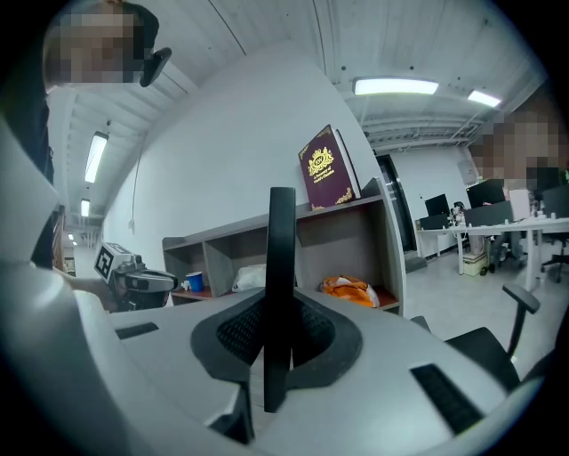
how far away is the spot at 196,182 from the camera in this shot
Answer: Approximately 65.2 cm
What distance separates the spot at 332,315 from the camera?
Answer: Approximately 5.7 cm
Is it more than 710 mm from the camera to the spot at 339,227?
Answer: No
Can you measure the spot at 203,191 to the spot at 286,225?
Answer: Approximately 70.4 cm
